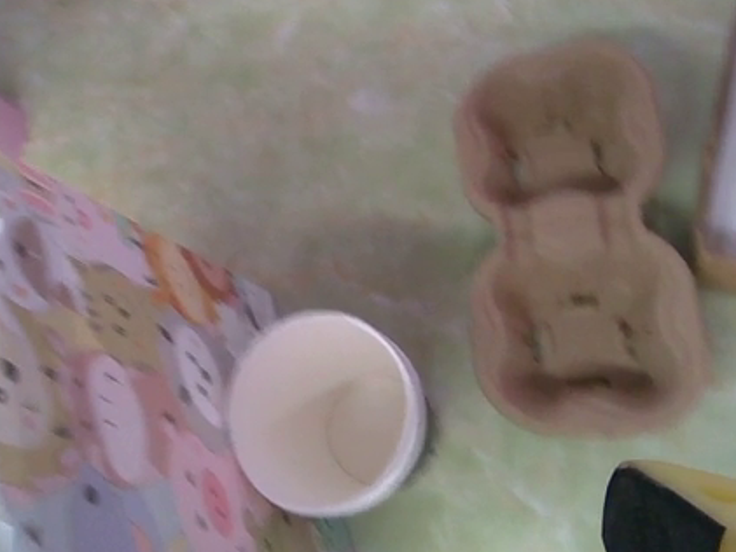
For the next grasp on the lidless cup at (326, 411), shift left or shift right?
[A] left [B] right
B
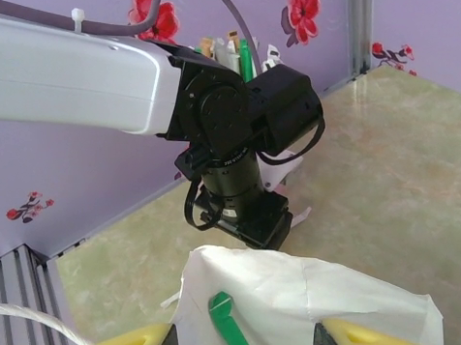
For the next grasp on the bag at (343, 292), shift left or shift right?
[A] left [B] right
B
